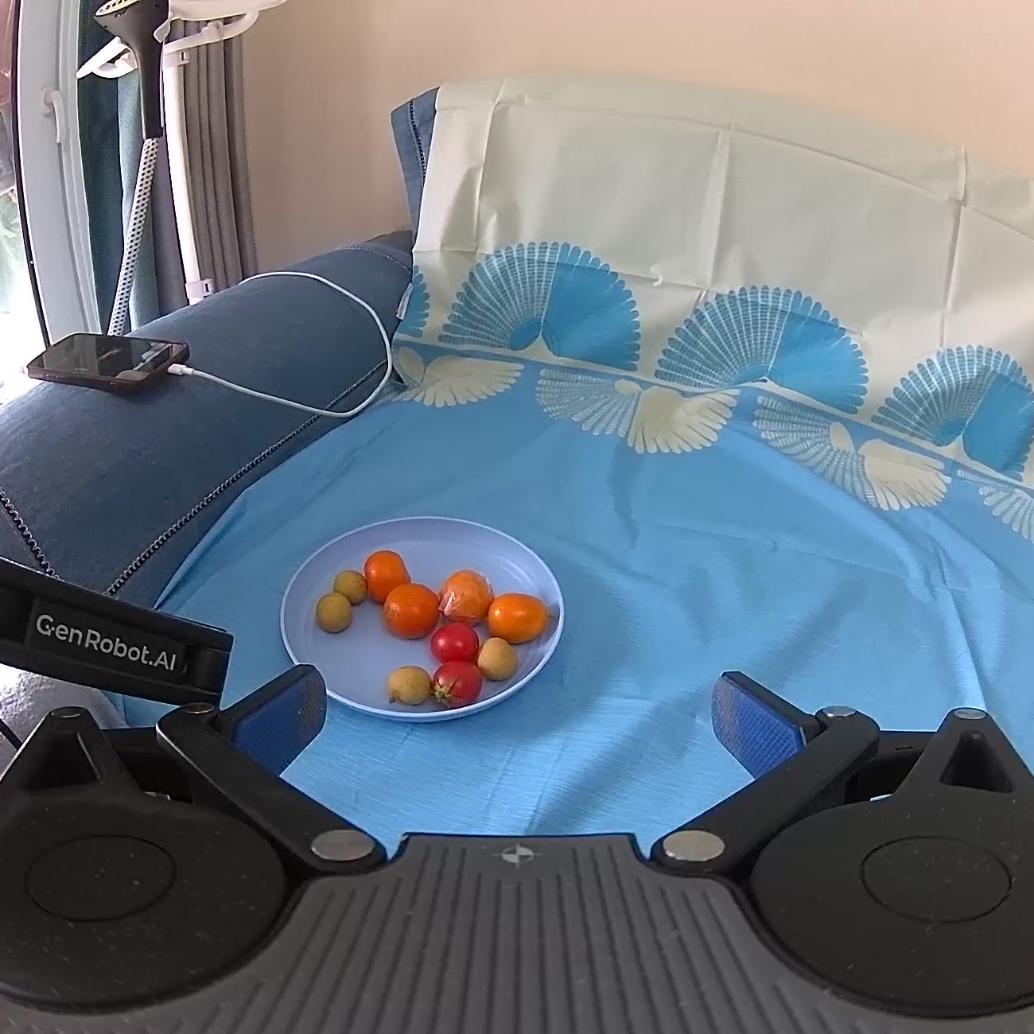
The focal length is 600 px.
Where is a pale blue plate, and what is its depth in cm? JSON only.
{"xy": [518, 557], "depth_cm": 46.7}
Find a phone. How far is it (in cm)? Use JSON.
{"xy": [109, 363], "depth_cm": 40.5}
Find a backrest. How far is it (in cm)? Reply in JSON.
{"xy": [765, 239], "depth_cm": 63.6}
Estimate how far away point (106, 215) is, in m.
0.768
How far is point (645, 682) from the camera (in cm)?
39.2
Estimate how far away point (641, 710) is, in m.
0.368
